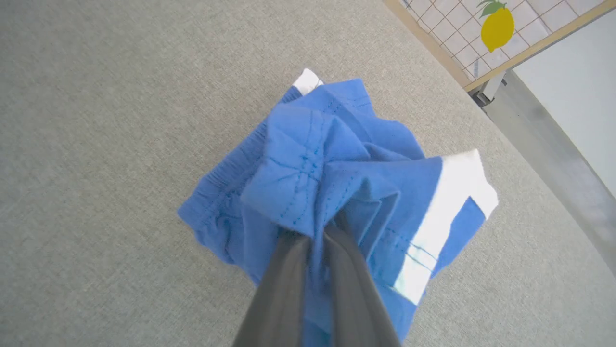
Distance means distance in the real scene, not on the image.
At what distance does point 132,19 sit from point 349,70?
17.7cm

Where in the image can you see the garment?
[308,179]

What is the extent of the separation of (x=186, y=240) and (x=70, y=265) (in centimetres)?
6.9

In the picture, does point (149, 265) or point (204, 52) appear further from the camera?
point (204, 52)

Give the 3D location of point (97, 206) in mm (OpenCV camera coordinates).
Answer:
(-133, 22, 147)

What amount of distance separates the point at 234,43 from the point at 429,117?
0.193 m

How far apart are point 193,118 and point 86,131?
6.7 centimetres

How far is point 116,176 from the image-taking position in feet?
0.497

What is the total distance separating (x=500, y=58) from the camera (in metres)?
0.603

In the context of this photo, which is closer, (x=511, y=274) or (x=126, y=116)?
(x=126, y=116)

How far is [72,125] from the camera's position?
0.492 feet

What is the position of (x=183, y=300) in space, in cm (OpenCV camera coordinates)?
(-7.9, 8.3, 15.0)

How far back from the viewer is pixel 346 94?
0.519 feet

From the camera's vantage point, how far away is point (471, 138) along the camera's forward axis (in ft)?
0.829

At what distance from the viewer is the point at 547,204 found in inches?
10.78

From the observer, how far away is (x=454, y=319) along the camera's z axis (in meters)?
0.197

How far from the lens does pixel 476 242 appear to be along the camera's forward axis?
220mm
